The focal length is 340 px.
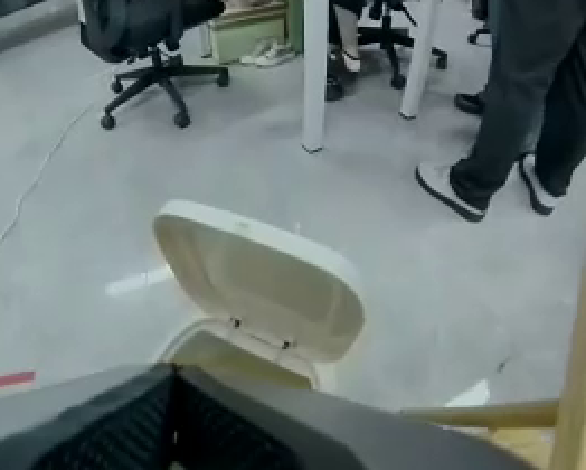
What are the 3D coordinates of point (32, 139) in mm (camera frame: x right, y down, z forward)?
(-1279, -476, 1304)

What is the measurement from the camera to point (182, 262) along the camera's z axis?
0.987 ft

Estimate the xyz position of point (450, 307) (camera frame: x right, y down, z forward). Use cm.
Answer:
(41.6, 18.9, 91.1)

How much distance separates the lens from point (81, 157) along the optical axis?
1.218 m

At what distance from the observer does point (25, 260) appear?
879 millimetres

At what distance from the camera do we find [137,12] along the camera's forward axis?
1034 mm

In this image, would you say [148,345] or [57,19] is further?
[57,19]

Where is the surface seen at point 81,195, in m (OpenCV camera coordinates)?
(-0.772, -0.139, 1.075)

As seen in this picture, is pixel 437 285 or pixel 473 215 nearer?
pixel 437 285

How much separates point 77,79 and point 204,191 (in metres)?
1.476

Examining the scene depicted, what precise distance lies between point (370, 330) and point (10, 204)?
1.353 metres

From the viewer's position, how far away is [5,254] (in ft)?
2.894

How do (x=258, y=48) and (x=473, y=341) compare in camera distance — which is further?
(x=258, y=48)

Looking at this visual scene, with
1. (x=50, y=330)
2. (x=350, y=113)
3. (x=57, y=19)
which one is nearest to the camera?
(x=50, y=330)

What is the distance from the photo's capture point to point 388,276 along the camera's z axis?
37.69 inches

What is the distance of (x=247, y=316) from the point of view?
0.378 m

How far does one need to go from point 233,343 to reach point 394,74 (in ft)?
5.131

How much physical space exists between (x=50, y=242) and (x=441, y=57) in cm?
204.5

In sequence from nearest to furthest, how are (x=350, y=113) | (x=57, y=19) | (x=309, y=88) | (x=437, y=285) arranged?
(x=437, y=285), (x=309, y=88), (x=350, y=113), (x=57, y=19)

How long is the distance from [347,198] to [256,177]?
313mm

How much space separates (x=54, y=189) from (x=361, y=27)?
5.835 feet

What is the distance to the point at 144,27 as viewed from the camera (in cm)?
104.1

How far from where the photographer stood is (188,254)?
0.278 meters
